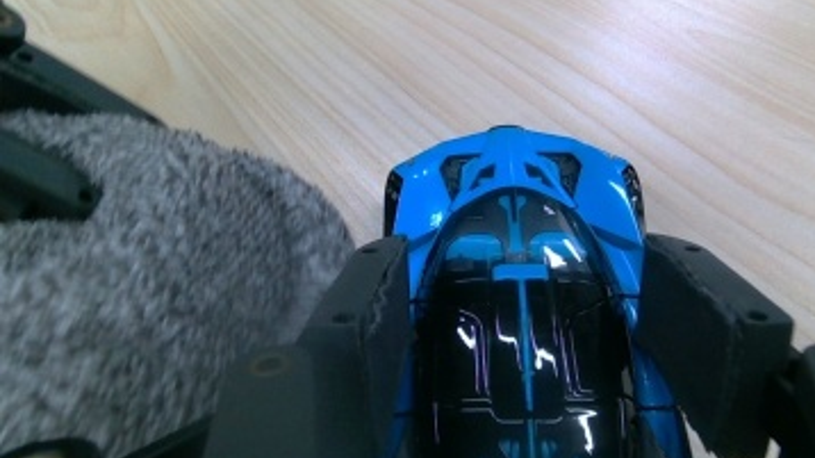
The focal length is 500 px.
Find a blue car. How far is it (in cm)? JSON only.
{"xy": [547, 434], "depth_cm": 7.5}
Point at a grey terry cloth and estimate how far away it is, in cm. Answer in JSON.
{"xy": [183, 281], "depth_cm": 9.4}
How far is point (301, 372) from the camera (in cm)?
5.9
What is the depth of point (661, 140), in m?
0.17
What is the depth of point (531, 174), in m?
0.12
